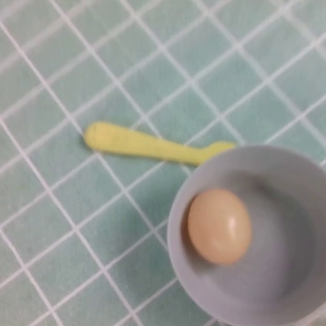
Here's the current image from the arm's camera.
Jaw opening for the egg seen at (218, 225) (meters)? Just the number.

0.047

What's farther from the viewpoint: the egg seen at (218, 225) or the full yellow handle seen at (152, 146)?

full yellow handle

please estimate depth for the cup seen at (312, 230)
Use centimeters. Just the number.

34.8

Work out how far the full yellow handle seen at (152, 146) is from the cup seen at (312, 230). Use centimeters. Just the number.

14.8

